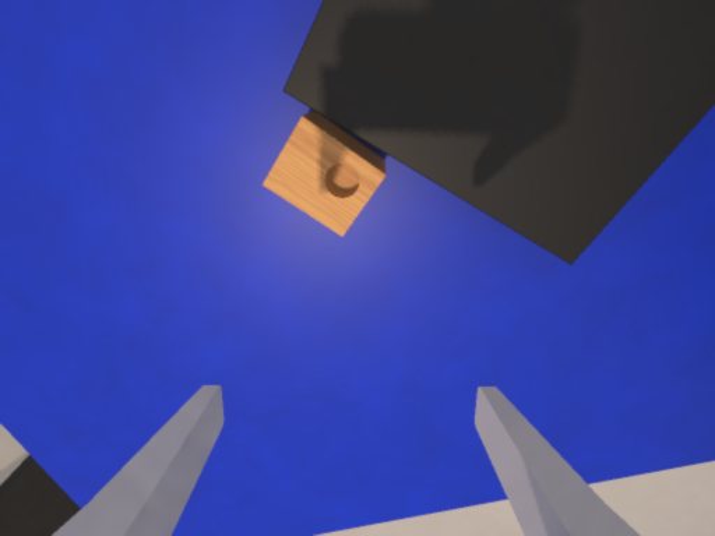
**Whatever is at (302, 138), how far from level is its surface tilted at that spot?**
0 deg

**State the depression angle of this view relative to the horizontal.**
65 deg

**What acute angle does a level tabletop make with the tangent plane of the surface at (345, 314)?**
0 deg

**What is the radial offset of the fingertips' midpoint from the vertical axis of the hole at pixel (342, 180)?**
5 centimeters

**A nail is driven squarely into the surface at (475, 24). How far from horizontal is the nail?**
90 deg

